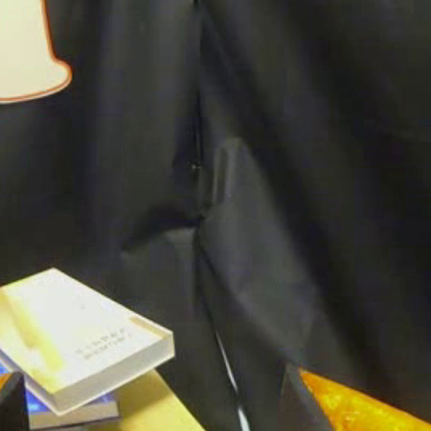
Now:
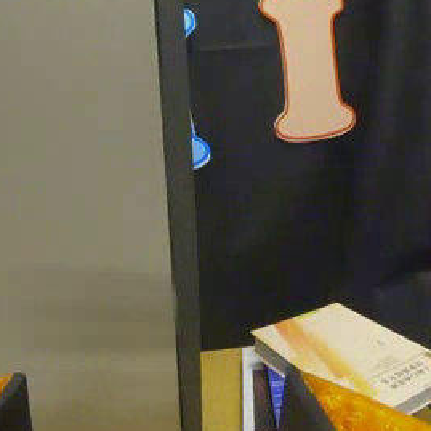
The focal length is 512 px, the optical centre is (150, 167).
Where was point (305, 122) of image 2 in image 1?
[13, 82]
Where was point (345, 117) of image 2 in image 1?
[59, 74]
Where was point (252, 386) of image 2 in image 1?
out of view
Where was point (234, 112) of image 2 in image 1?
out of view
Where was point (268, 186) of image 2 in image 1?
out of view
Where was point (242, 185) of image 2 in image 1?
out of view
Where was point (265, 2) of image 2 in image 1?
out of view
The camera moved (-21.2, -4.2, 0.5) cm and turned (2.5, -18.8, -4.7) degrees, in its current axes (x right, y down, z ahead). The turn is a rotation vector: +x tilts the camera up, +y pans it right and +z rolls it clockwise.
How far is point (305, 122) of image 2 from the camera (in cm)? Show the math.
In image 1: (13, 82)
Lens distortion: too large to triangulate
Estimated depth ≈ 87.9 cm
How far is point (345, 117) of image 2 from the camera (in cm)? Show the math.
In image 1: (59, 74)
Lens distortion: too large to triangulate
Estimated depth ≈ 89.8 cm
